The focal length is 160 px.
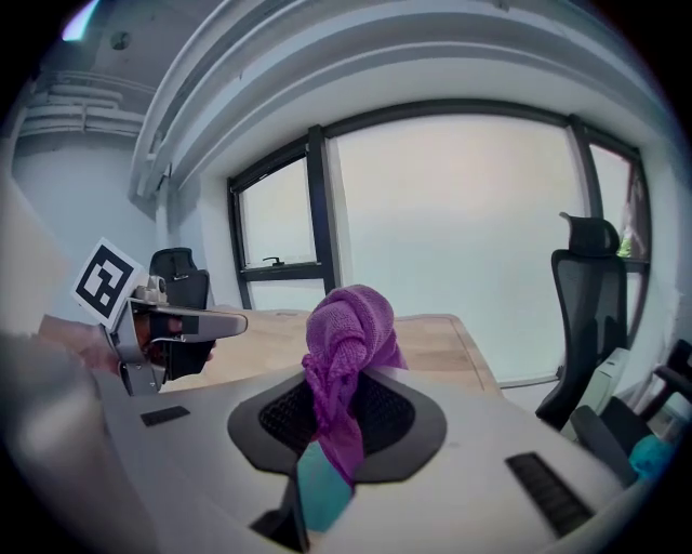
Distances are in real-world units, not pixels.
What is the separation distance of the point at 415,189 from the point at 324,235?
0.55 metres

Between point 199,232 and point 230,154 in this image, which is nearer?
point 230,154

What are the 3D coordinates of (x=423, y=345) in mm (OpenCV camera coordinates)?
(204, 160, 372)

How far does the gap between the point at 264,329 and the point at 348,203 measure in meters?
0.80

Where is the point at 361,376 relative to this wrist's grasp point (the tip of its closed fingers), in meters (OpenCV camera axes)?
(0.018, -0.002, -0.024)

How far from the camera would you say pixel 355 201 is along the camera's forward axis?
35.34 inches

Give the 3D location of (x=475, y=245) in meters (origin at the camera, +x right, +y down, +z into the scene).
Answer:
(0.680, -0.189, 0.693)

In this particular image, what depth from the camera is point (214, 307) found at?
954 millimetres

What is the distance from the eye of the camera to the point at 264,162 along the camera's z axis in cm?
101.7

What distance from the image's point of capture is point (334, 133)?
2.620 feet

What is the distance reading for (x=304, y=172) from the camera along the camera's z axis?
0.94 m

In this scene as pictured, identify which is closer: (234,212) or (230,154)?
(230,154)

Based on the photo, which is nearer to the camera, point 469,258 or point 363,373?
point 363,373

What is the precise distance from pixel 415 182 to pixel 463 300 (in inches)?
26.83

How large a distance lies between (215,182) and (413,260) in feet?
5.45

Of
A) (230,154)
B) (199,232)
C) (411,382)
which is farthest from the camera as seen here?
(199,232)

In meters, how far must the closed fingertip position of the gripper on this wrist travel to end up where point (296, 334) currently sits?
0.45

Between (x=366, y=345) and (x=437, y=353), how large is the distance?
1.134 ft

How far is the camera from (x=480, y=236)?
0.67 m

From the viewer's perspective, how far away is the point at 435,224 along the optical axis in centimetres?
75.6

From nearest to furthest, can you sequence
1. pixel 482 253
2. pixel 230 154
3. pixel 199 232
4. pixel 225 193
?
pixel 482 253 → pixel 230 154 → pixel 199 232 → pixel 225 193

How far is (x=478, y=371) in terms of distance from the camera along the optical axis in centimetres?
24.2

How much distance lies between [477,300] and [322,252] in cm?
90.5

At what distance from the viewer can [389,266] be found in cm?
90.3

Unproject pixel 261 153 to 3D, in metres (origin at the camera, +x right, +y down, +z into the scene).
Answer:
(-0.591, -0.944, 0.947)

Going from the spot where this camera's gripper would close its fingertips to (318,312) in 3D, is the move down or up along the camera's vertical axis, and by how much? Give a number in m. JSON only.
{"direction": "up", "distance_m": 0.035}

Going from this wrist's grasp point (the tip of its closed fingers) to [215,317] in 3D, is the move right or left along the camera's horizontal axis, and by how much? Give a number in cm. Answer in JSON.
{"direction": "left", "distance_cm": 12.6}
